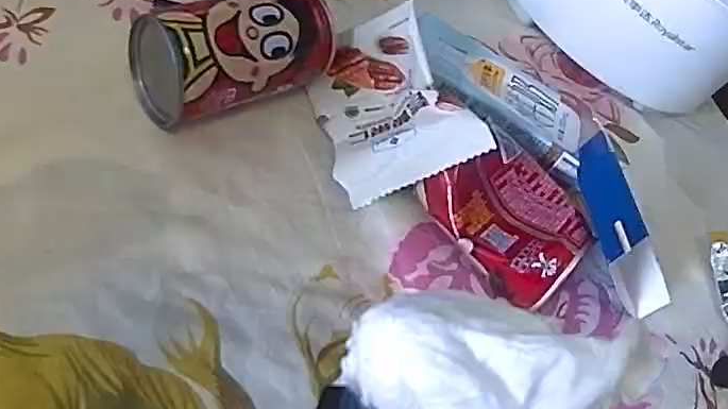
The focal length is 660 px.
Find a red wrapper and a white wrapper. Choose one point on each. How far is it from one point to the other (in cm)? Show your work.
Red wrapper: at (510, 212), depth ≈ 30.1 cm
White wrapper: at (392, 118), depth ≈ 29.8 cm
Gap in the image plane ≈ 7.0 cm
Depth gap = 30.1 - 29.8 = 0.3 cm
Distance = √(gap in the image plane² + depth gap²) = √(7.0² + 0.3²) = 7.0 cm
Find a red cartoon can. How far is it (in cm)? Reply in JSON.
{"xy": [234, 54], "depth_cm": 25.6}
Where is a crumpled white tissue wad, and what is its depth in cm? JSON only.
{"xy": [478, 369], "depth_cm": 11.4}
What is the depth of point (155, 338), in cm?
22.8
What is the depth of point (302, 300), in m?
0.27
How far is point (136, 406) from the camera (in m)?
0.21
